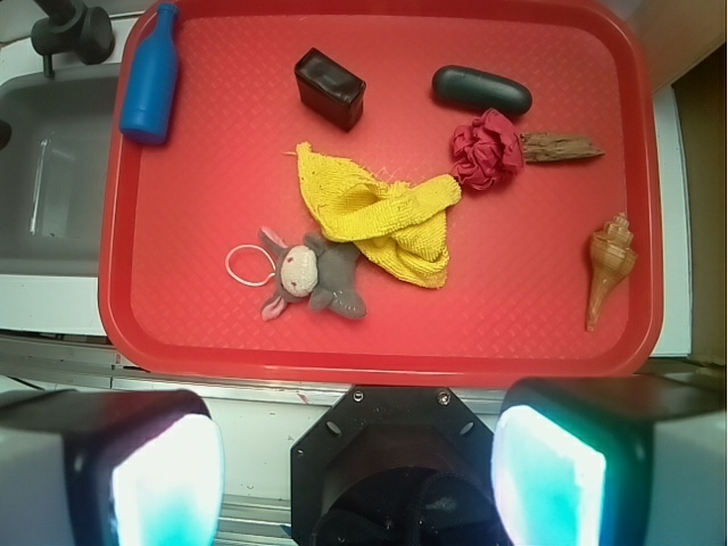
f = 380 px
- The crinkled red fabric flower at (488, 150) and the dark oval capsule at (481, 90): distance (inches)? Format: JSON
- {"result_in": 2.2}
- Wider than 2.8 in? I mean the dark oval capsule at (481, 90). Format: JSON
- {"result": false}
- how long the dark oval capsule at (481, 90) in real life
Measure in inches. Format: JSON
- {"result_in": 3.0}
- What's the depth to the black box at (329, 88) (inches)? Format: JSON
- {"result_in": 10.0}
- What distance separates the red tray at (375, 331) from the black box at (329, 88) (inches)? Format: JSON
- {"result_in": 7.0}
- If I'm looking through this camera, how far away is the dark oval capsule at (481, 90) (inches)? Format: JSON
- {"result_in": 10.8}
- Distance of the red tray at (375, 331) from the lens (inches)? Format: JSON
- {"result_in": 11.2}
